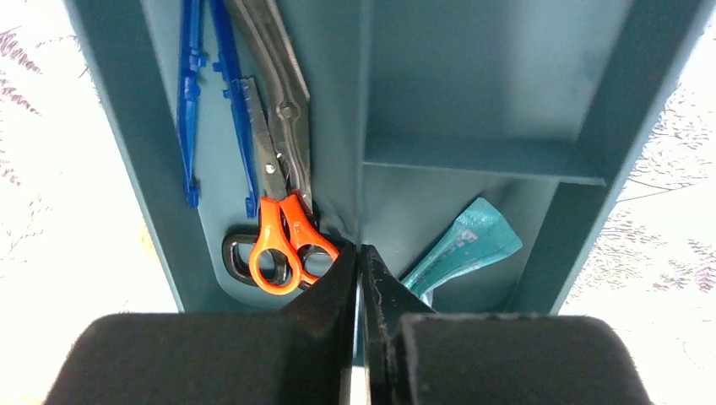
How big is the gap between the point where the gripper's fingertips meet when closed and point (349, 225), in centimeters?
1.3

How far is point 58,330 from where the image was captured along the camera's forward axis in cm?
23.3

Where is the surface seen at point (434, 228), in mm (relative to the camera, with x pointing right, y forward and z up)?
(31, 154, -9)

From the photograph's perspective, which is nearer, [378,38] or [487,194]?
[378,38]

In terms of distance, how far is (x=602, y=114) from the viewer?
0.12 meters

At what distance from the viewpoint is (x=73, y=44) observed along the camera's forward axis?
0.13 metres

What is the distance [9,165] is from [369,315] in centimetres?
18.2

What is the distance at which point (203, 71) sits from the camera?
12.6 centimetres

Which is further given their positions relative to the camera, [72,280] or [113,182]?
[72,280]

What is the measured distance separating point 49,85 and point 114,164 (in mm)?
35

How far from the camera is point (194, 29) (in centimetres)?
11.6

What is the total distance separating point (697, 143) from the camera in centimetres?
12.5

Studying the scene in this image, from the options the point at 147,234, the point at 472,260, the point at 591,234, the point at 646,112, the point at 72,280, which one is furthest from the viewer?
the point at 72,280

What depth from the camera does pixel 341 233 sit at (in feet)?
0.52

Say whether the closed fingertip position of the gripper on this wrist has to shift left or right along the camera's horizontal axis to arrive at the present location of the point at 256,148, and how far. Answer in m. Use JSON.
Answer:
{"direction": "left", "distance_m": 0.039}

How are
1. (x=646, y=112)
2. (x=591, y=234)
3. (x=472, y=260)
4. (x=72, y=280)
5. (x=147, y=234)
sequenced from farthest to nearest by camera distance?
(x=72, y=280), (x=147, y=234), (x=472, y=260), (x=591, y=234), (x=646, y=112)

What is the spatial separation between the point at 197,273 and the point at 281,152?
7.7 centimetres

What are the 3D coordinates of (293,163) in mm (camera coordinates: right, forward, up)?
(-26, 139, 17)

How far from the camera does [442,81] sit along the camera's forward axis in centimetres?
12.0

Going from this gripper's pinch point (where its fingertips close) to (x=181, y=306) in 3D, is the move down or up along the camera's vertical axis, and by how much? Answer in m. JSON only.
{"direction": "down", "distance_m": 0.028}

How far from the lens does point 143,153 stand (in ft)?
0.42

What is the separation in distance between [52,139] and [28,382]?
0.24 meters

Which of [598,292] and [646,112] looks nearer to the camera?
[646,112]

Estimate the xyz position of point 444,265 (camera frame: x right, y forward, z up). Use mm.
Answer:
(36, 159, -25)

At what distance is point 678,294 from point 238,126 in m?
0.20

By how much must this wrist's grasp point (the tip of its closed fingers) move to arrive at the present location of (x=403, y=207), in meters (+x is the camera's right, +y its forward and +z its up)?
(0.018, 0.000, 0.018)

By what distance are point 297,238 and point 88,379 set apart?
125 mm
